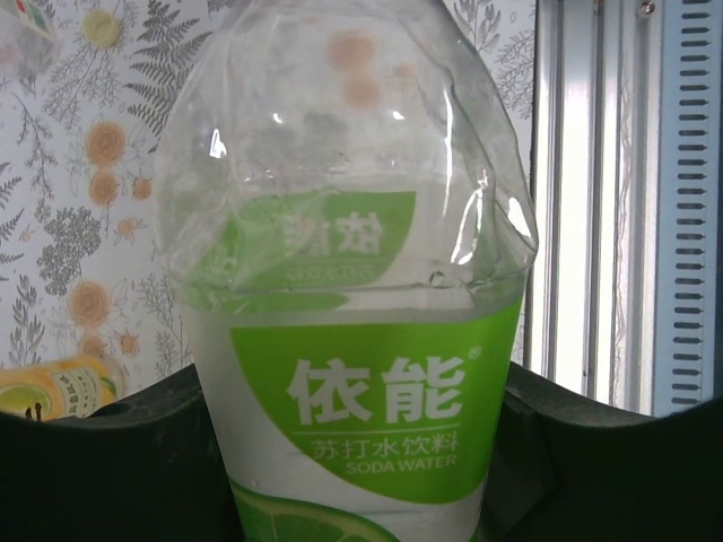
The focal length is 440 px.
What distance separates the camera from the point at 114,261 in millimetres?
396

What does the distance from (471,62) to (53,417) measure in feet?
1.364

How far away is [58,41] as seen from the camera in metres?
0.411

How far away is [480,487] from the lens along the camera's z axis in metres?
0.082

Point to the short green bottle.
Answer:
(350,339)

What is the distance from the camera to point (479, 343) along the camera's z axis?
64 mm

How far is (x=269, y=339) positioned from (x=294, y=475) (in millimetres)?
26

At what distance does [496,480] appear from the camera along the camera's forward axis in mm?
83

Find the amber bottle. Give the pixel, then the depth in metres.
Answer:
(57, 387), 0.321 metres

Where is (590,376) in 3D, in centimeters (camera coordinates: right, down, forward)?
(17.7, 8.0, 33.4)

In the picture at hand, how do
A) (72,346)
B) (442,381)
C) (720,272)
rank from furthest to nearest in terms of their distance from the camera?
(72,346) → (720,272) → (442,381)

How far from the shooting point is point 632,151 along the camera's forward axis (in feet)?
1.092

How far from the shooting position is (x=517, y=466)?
0.245 feet

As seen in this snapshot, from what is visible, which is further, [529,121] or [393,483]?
[529,121]

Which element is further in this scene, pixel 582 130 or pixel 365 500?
pixel 582 130

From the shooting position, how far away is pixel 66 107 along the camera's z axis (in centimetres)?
40.8

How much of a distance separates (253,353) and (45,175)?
455 millimetres

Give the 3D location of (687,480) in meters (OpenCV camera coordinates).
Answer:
(0.032, 0.020, 0.042)

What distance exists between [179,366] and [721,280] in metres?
0.434
